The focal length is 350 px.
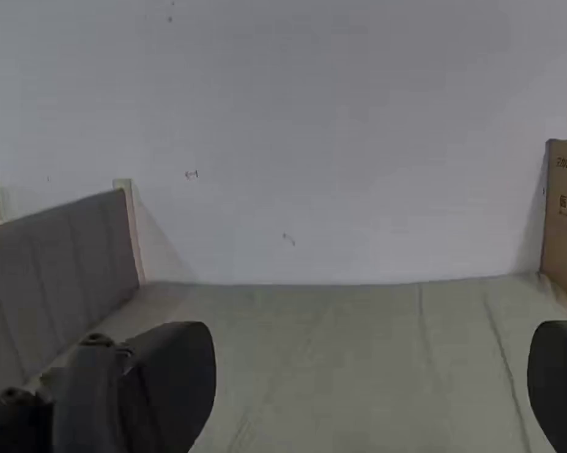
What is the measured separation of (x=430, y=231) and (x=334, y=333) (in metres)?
0.491

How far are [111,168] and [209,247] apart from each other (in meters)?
0.482

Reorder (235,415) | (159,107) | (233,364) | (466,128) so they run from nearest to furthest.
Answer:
(235,415)
(233,364)
(466,128)
(159,107)

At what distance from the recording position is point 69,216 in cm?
91.2

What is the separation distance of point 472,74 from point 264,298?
3.298ft

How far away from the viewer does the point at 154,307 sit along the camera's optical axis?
1.099 meters

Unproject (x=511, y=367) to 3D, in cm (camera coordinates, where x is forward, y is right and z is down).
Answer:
(62.5, 47.8, 33.8)

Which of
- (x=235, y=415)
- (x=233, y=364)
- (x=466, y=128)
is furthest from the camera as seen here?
(x=466, y=128)

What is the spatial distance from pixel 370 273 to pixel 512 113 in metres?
0.747

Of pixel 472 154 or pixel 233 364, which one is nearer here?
pixel 233 364

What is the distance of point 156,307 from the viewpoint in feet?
3.597

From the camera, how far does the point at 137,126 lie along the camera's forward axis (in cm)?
118.0

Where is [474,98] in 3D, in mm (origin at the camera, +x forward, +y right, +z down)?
(953, 614, -414)

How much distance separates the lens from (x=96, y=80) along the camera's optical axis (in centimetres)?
115.9

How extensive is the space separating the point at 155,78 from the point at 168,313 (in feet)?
2.566

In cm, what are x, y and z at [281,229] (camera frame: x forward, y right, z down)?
(118.4, -0.7, 1.1)

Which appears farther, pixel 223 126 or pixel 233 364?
pixel 223 126

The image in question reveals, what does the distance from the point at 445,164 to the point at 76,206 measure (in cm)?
116.2

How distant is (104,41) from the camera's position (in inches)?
43.97

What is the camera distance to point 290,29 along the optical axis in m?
1.005

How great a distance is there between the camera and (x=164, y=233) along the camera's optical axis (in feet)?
4.157

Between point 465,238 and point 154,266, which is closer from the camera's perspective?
point 465,238

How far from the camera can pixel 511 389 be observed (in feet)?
1.833
